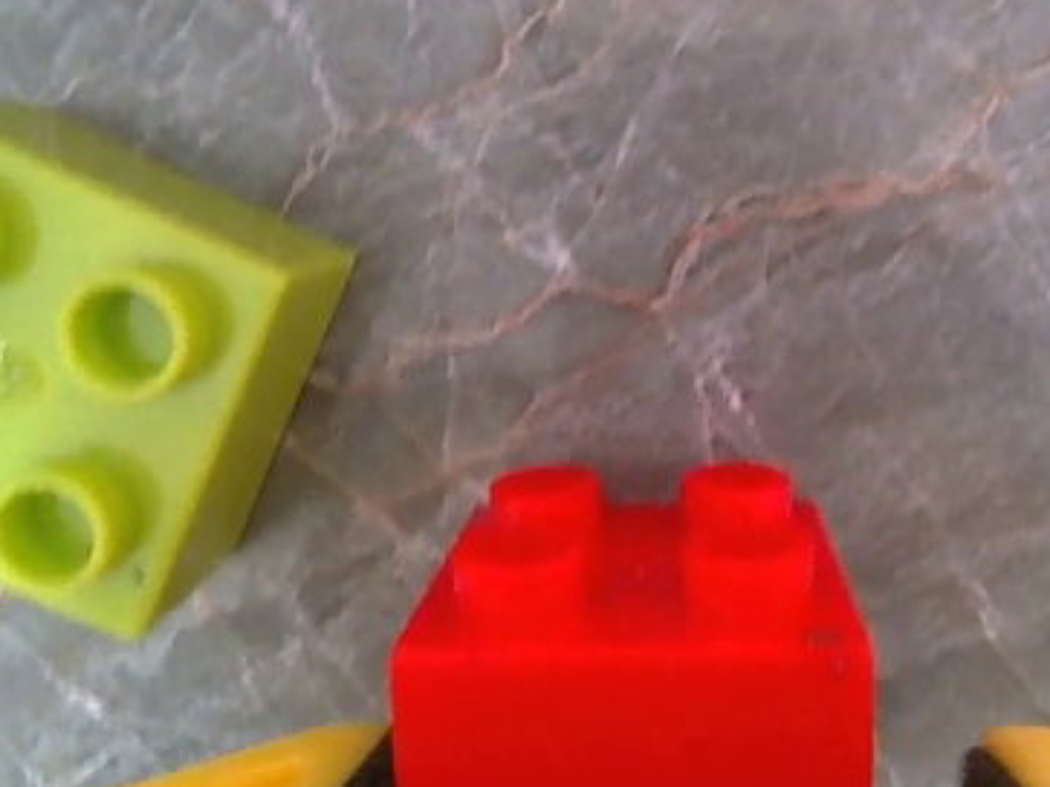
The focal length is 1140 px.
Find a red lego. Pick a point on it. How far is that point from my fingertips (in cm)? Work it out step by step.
Where the fingertips would meet: at (685, 779), depth ≈ 9.4 cm
Red lego: at (632, 687), depth ≈ 7.3 cm
Forward = object depth − fingertip depth = 7.3 − 9.4 = -2.1 cm
Right of the fingertips ≈ -0.4 cm
Down from the fingertips ≈ -1.4 cm
Distance = √(forward² + right² + down²) = √((-2.1)² + (-0.4)² + (-1.4)²) = 2.6 cm
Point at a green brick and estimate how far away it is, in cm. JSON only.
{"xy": [59, 339], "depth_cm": 7.9}
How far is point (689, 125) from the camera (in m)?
0.10
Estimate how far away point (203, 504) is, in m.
0.09
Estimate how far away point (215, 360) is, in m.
0.08
